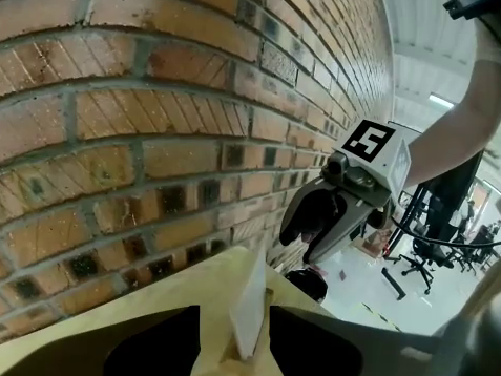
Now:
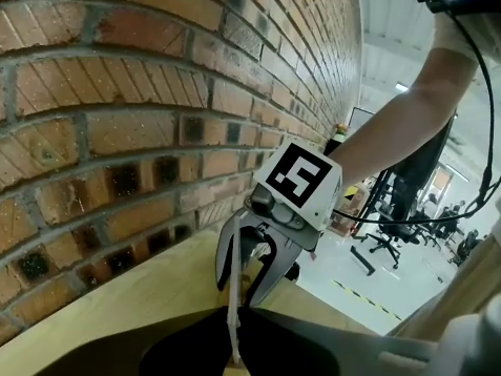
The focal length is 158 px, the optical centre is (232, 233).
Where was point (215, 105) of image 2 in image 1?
[255, 132]
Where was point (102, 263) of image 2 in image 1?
[145, 268]
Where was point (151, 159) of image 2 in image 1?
[197, 182]
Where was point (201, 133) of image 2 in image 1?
[241, 159]
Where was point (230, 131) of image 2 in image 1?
[267, 155]
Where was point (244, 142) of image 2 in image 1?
[279, 164]
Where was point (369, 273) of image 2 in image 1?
[399, 297]
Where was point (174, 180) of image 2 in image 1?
[215, 200]
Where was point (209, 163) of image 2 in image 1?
[246, 185]
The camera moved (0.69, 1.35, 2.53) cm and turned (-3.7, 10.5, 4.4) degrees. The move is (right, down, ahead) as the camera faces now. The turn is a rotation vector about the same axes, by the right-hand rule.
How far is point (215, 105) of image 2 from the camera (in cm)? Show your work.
Same point in image 1: (255, 132)
Lens distortion: too large to triangulate
Estimated depth ≈ 22.0 cm
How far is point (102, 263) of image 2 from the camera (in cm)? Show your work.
Same point in image 1: (145, 268)
Lens distortion: too large to triangulate
Estimated depth ≈ 19.7 cm
